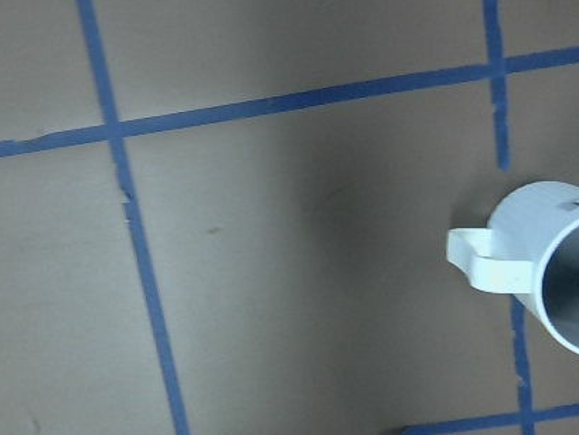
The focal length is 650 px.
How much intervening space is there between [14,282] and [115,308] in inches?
2.80

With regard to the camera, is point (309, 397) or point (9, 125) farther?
point (309, 397)

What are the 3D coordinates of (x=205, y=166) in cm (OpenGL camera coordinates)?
(-5.5, 3.3, -42.9)

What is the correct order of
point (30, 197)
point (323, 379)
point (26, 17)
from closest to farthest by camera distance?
point (26, 17) → point (30, 197) → point (323, 379)

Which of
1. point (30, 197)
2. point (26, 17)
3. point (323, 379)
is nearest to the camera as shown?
point (26, 17)

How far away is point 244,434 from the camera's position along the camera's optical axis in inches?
18.63

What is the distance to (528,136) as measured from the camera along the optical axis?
16.76 inches

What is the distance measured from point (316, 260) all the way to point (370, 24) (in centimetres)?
15.5

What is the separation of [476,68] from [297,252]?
16.4 centimetres

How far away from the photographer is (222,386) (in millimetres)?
465

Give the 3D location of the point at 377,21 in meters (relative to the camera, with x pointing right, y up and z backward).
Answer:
(0.054, 0.121, -0.409)

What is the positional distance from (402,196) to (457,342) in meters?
0.11

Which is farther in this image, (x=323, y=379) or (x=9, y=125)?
(x=323, y=379)

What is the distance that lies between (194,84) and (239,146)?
0.05m

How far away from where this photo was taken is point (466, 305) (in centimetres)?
45.1

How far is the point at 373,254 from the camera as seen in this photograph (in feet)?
1.45

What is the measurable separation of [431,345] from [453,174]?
120 mm

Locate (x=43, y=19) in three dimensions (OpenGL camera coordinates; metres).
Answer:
(-0.154, 0.124, -0.407)

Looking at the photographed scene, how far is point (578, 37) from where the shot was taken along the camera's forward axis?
1.350 feet

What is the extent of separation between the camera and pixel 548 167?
0.43m

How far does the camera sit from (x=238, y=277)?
1.464 feet

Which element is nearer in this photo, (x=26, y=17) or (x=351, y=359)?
(x=26, y=17)

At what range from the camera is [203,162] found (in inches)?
16.86
